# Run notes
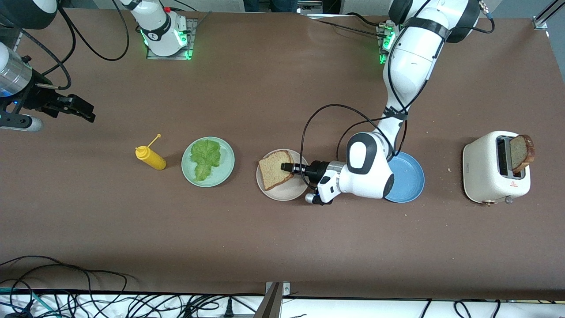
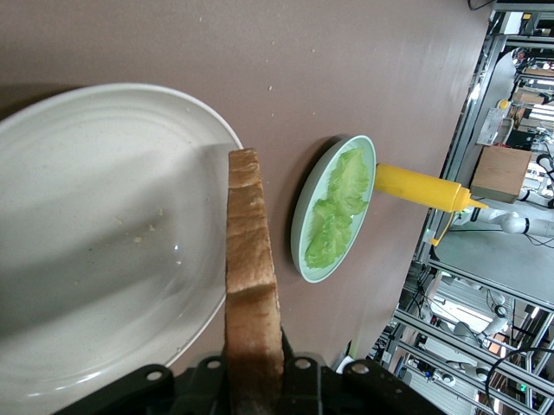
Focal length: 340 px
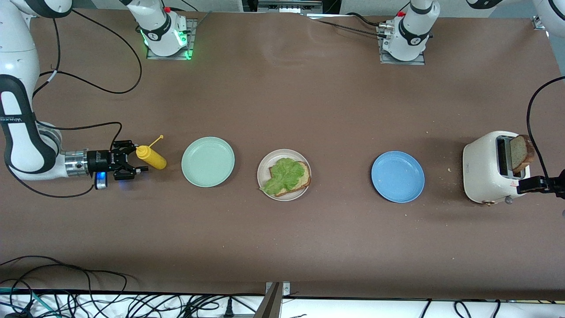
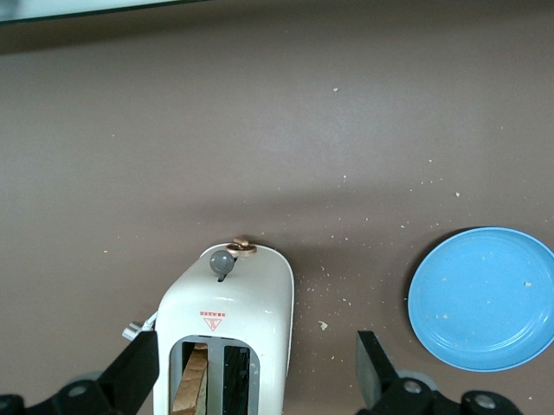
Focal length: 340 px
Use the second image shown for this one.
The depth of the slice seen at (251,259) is 13 cm.
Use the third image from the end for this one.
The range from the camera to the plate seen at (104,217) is 19 cm.
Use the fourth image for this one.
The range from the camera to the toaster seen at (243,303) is 31 cm.
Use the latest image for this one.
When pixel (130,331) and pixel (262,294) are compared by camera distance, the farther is pixel (130,331).
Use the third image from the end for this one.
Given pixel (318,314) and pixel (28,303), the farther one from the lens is pixel (318,314).
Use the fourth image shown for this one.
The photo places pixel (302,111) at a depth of 44 cm.
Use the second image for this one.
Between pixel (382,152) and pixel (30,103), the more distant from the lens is pixel (382,152).
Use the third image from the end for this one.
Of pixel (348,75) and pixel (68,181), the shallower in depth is pixel (68,181).
